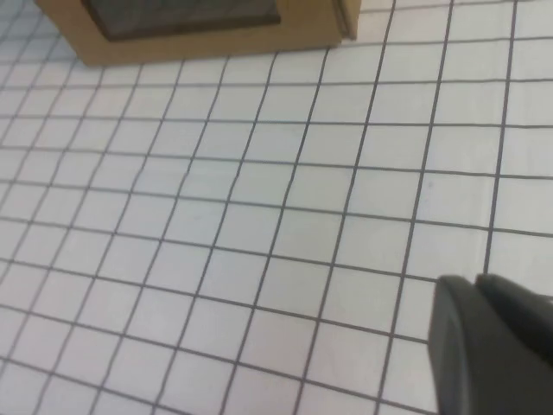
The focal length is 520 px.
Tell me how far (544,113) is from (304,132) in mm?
170

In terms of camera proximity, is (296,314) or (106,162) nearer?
(296,314)

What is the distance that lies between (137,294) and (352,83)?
24.0 cm

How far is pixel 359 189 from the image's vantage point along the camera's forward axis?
0.378 m

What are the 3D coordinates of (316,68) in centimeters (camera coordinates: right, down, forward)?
(4.0, -12.4, 44.7)

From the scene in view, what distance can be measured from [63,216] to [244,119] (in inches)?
7.33

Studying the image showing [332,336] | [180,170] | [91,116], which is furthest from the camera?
[91,116]

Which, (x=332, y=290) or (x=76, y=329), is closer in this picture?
(x=332, y=290)

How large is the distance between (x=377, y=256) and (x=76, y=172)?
0.980ft

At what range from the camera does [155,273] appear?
0.409m

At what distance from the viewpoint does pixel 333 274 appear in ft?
1.166

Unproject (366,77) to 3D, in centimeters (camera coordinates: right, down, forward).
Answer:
(7.8, -11.0, 42.3)

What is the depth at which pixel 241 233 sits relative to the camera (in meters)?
0.398

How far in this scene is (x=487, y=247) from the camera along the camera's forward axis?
32.7 cm

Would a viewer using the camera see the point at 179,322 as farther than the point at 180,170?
No

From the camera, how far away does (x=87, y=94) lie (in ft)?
1.776

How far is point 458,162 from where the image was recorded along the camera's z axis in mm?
360

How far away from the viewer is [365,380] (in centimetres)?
31.7

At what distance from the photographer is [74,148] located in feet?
1.675

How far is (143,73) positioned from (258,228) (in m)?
0.234

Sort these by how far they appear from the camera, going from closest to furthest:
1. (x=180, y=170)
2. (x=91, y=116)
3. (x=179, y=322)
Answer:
(x=179, y=322)
(x=180, y=170)
(x=91, y=116)

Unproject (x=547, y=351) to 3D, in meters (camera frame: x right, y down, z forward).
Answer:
(0.045, 0.022, 0.085)

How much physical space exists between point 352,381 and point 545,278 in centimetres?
12.9
